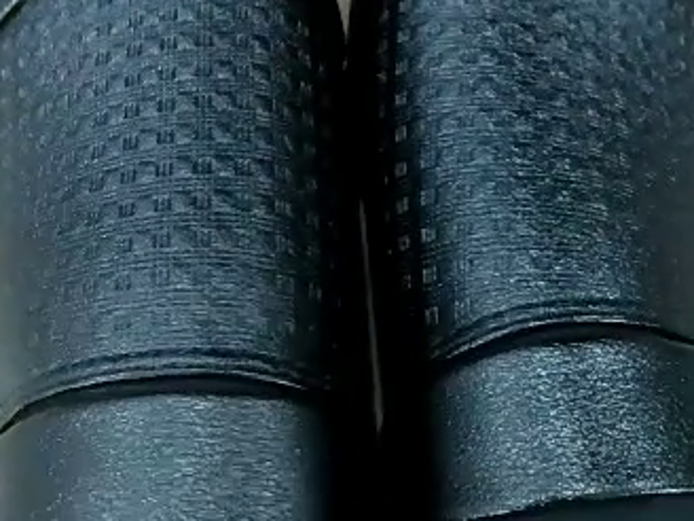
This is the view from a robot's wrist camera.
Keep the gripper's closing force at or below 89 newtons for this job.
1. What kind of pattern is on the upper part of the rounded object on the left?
It has rows of small raised or pressed squares, like a woven grid.
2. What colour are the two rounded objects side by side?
They are black or very dark, with a bluish sheen.
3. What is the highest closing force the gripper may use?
The gripper may use at most 89 newtons.
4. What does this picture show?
It is a close-up of two dark, rounded objects next to each other, each with a textured upper part and a smoother band below it.
5. Determine whether pixel 170,293 is located at a distance greater than 56mm from the camera.
yes
